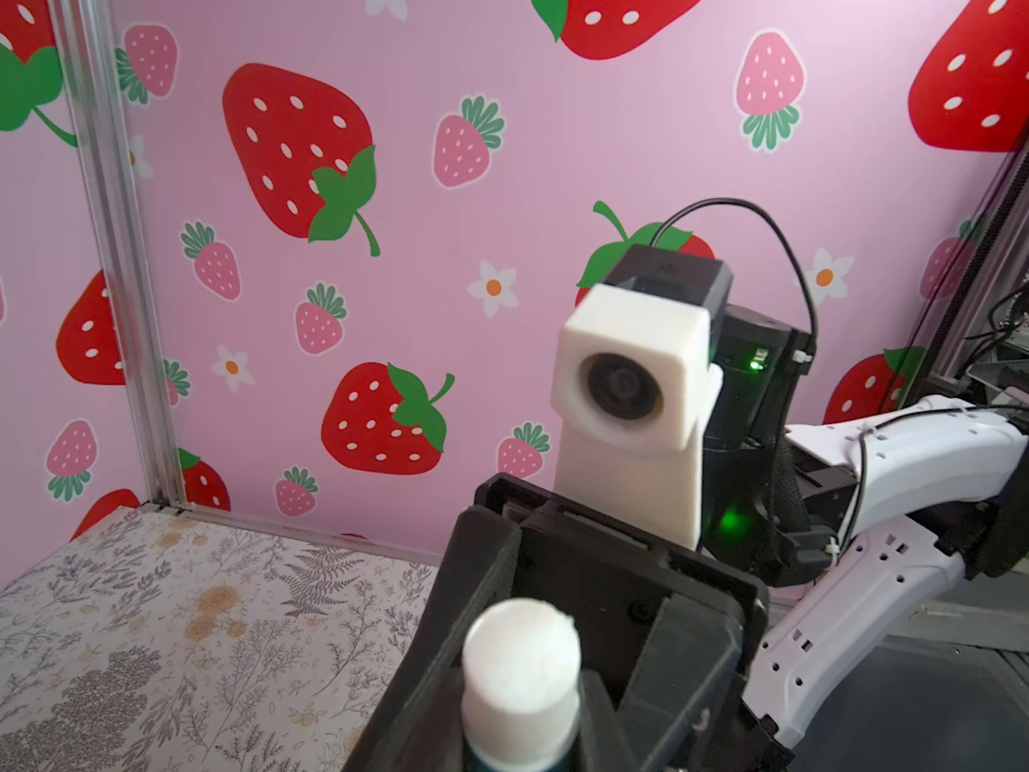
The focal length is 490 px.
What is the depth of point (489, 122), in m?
0.519
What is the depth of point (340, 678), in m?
0.524
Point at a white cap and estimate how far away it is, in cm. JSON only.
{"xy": [527, 732], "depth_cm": 6.6}
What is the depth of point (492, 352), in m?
0.617
